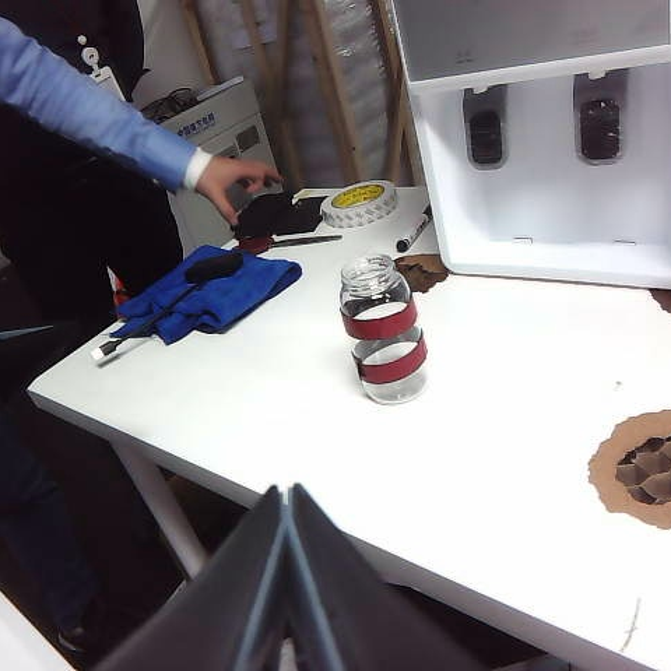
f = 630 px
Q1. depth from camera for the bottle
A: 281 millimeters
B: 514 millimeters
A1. B

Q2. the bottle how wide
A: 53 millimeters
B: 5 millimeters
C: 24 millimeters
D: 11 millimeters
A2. A

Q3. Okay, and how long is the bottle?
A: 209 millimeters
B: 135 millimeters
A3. B

